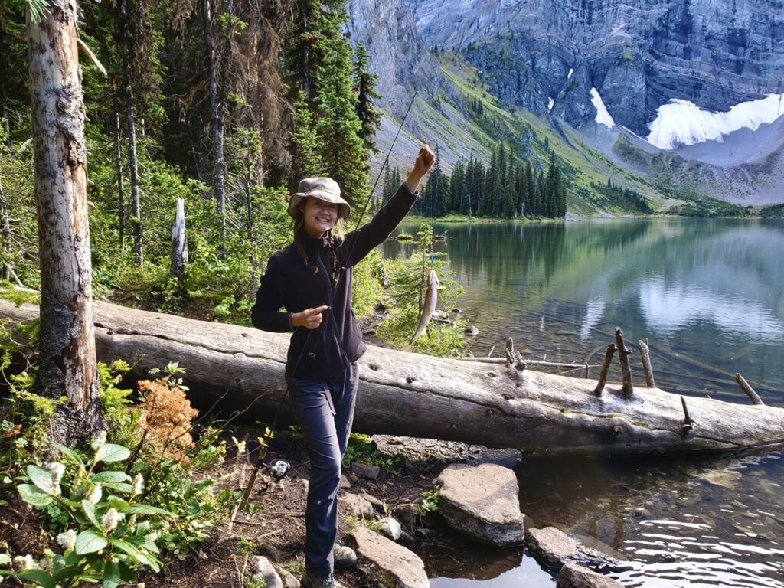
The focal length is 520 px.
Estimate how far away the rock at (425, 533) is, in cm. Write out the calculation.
Edges: (414, 530), (436, 535)
Physical span ≈ 23.3 cm
Apparent span = √((436 - 414)² + (535 - 530)²) = 23 px
Depth = focal length · physical span / apparent span = 520 · 23.3 / 23 = 526.8 cm
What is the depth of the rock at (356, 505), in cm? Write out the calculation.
Edges: (339, 497), (373, 513)
Physical span ≈ 38.2 cm
Apparent span = √((373 - 339)² + (513 - 497)²) = 38 px
Depth = focal length · physical span / apparent span = 520 · 38.2 / 38 = 522.7 cm
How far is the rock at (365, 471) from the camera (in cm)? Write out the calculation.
Edges: (351, 468), (379, 473)
Physical span ≈ 35.6 cm
Apparent span = √((379 - 351)² + (473 - 468)²) = 28 px
Depth = focal length · physical span / apparent span = 520 · 35.6 / 28 = 661.1 cm
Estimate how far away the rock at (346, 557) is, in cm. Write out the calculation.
Edges: (338, 543), (338, 568)
Physical span ≈ 20.8 cm
Apparent span = 568 - 543 = 25 px
Depth = focal length · physical span / apparent span = 520 · 20.8 / 25 = 432.6 cm
